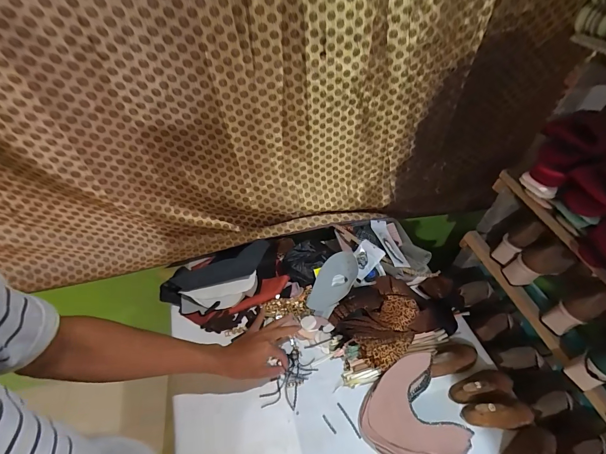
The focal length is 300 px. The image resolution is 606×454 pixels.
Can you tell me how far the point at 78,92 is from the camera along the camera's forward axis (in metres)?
0.530

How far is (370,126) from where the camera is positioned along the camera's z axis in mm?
730

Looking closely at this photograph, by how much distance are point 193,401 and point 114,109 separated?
58.9 centimetres

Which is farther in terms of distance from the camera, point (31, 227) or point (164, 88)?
point (31, 227)

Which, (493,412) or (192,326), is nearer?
(493,412)

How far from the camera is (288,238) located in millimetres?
851

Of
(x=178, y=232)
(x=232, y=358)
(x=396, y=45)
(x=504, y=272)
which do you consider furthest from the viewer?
(x=178, y=232)

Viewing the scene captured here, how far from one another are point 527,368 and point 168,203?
3.273 feet

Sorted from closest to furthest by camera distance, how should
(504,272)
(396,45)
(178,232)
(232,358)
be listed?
(232,358) → (396,45) → (504,272) → (178,232)

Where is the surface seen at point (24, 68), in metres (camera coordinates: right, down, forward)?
(-0.441, -0.250, 0.479)

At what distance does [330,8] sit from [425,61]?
9.20 inches

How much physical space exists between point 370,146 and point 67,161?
0.666 meters

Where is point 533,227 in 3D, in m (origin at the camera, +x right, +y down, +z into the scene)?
(0.509, 0.001, 0.671)

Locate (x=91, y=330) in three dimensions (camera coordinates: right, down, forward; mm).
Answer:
(-290, 143, 416)

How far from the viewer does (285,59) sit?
1.877ft

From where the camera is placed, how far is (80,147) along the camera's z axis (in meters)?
0.591

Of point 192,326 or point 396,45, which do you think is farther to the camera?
point 192,326

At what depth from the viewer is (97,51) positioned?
1.644ft

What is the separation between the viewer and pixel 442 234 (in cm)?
118.9

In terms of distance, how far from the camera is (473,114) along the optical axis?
2.497 ft

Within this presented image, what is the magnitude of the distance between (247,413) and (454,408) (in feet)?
1.402

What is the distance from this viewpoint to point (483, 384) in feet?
1.995

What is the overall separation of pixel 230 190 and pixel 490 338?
77.2 cm
